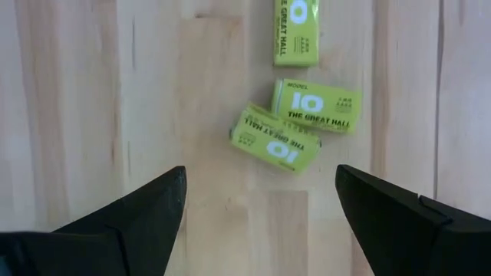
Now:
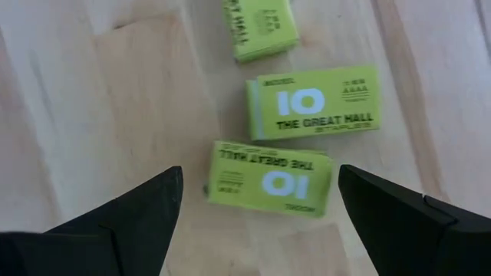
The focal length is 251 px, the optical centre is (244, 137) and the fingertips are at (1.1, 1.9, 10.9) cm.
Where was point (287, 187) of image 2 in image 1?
[282, 153]
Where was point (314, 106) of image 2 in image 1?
[315, 107]
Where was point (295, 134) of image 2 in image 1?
[298, 122]
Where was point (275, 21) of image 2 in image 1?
[306, 46]
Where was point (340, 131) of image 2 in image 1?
[327, 128]
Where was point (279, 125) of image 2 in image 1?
[289, 113]
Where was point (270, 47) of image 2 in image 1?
[298, 62]
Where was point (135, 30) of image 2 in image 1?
[209, 22]
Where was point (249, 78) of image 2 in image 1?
[278, 77]
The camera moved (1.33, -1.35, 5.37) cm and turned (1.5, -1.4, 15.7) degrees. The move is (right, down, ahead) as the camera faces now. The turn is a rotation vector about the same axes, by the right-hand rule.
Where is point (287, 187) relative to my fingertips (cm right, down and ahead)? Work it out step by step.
Same point in image 1: (282, 153)
Lens distortion: small
Corrected for the turn = (282, 153) rotated by (-1.5, 1.4, -15.7) degrees = (292, 148)
Parallax in y = 148 - 187 = -39 px
Pixels from centre = 148 - 137 = 11 px
Depth = (focal length * move down - pixels from centre * move ahead) / parallax = (251 * (-1.35) - 11 * 5.37) / (-39) = (-338.85 - 59.07) / (-39) = -397.92 / (-39) = 10.2 cm
Right of the camera = (x - centre x) * depth / focal length = (287 - 244) * 10.2 / 251 = 1.7 cm
Down from the camera = (y - centre y) * depth / focal length = (187 - 137) * 10.2 / 251 = 2.0 cm
Offset = (right, down, depth) - fingertips = (1.7, 2.0, 10.2) - (1.1, 1.9, 10.9) = (0.6, 0.1, -0.7) cm
Would the fingertips close on that exact spot? yes
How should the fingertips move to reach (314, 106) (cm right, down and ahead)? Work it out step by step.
Same point in image 1: (315, 107)
Lens distortion: small, but the parallax is too slight for a reliable depth
Depth ~ 10.5 cm
Right of the camera = (x - centre x) * depth / focal length = (314 - 244) * 10.5 / 251 = 2.9 cm
Down from the camera = (y - centre y) * depth / focal length = (106 - 137) * 10.5 / 251 = -1.3 cm
Offset = (right, down, depth) - fingertips = (2.9, -1.3, 10.5) - (1.1, 1.9, 10.9) = (1.8, -3.2, -0.4) cm
Would the fingertips close on that exact spot? no
